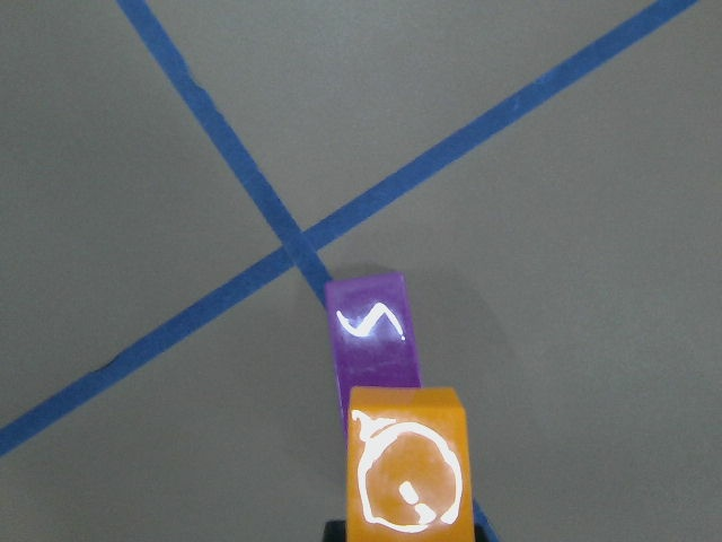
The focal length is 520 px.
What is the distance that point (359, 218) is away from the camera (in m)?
0.221

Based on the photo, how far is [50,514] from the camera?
225mm

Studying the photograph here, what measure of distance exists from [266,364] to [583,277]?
0.140 m

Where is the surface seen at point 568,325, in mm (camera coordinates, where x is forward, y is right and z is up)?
(222, 87, -24)

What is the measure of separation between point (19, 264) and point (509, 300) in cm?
20.9

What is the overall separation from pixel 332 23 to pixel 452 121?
6.5 centimetres

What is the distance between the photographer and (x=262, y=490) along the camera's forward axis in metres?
0.225

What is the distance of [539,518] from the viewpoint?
0.224 metres

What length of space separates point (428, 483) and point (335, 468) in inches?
3.96

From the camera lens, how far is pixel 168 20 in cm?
22.0

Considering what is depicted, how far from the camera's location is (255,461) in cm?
22.4

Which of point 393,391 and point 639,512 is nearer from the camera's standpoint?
point 393,391

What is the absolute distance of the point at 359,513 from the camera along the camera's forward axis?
13.2 centimetres

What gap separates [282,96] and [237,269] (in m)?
0.076

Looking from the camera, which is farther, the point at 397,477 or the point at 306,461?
the point at 306,461

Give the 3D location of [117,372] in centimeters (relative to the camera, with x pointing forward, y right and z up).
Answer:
(22.3, -10.5, -4.4)

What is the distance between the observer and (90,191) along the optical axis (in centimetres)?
22.1

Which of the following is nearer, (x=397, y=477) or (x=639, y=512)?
(x=397, y=477)

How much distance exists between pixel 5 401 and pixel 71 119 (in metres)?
0.125

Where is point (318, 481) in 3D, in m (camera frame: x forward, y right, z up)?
(0.224, -0.019, -0.091)

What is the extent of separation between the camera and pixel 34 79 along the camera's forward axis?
0.723ft
